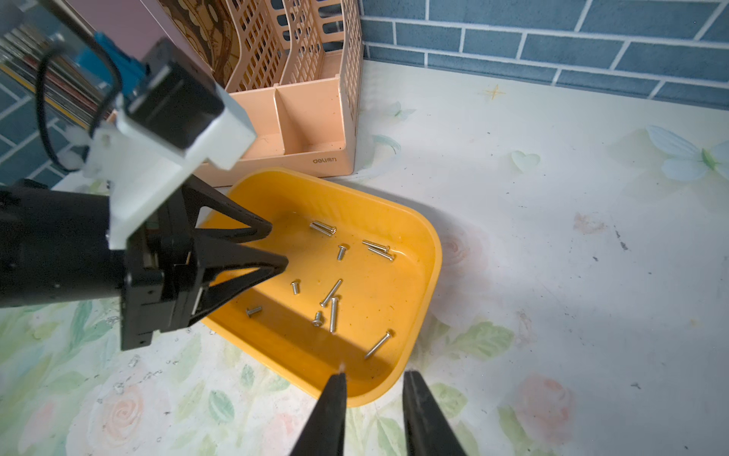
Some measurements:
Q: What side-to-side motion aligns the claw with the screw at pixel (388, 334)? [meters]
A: 0.019 meters right
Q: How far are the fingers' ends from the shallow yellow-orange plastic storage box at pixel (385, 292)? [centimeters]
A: 18.5 centimeters
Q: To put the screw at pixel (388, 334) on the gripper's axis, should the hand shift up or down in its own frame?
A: down
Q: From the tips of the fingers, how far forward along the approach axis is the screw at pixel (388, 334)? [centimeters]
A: 12.4 centimeters
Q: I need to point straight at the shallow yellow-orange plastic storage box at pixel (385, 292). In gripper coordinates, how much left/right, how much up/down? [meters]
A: 0.018 meters right and 0.087 meters down
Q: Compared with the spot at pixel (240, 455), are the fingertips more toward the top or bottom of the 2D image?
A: top
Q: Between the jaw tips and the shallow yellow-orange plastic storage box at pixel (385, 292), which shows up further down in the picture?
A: the jaw tips
